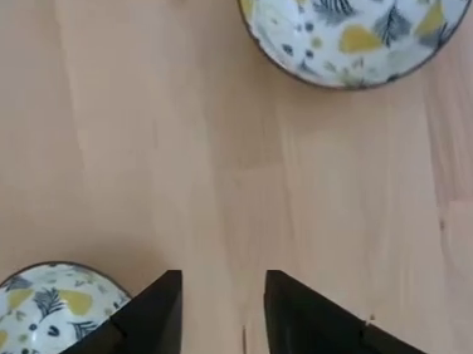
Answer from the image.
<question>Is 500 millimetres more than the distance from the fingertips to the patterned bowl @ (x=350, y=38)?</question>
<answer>Yes.</answer>
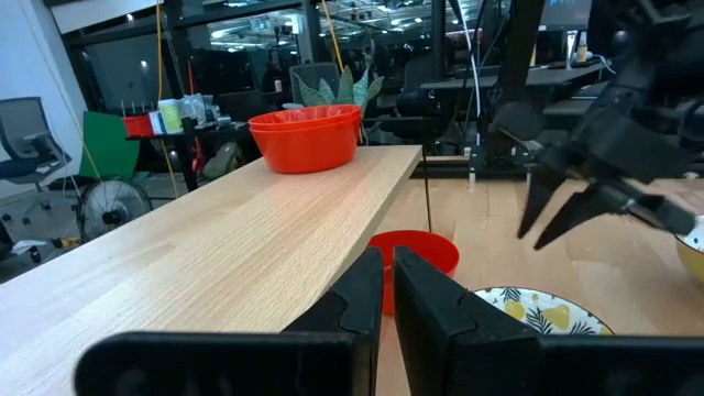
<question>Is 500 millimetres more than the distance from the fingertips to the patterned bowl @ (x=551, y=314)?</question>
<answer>Yes.</answer>
